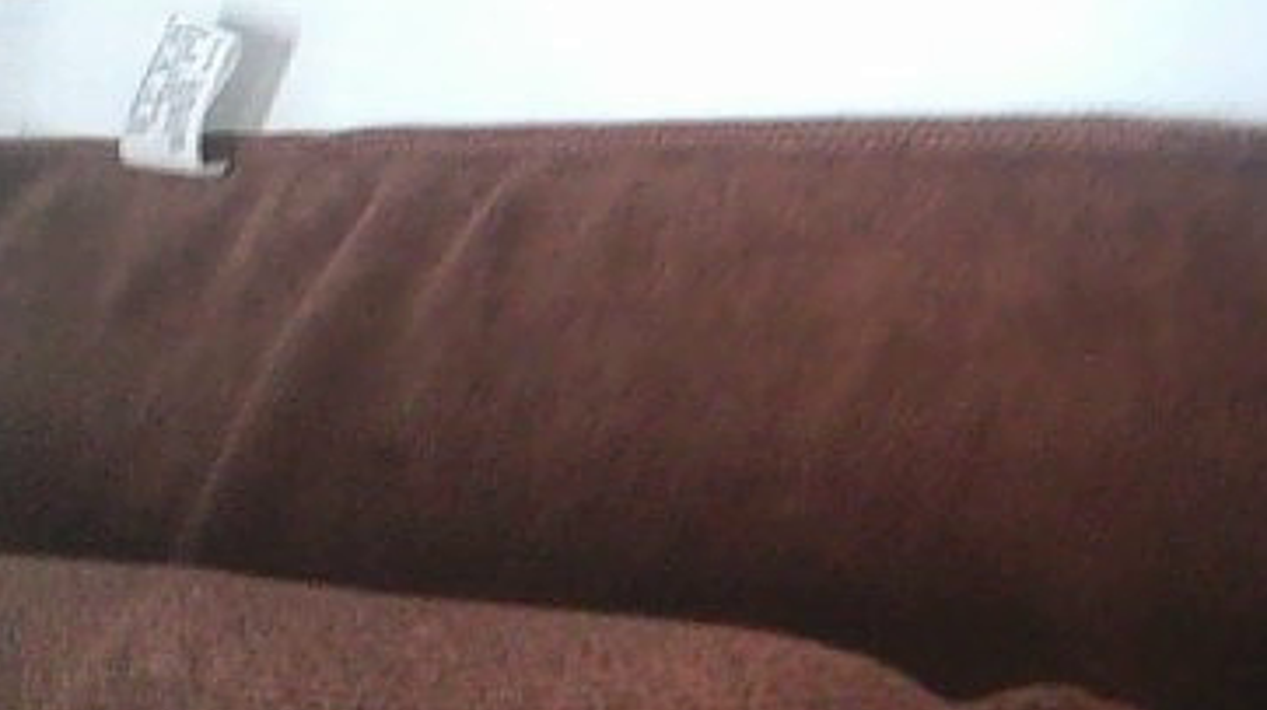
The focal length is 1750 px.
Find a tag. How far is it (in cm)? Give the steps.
Location: (180, 92)
Edges: (170, 173), (190, 17)
Apparent size = √((190 − 170)² + (173 − 17)²) = 157 px
Actual size ≈ 2.9 cm
Distance = focal length × actual size ÷ apparent size = 1750 × 2.9 ÷ 157 = 32.3 cm
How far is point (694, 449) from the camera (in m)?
0.256
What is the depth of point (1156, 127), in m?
0.230
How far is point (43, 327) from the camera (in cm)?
34.3
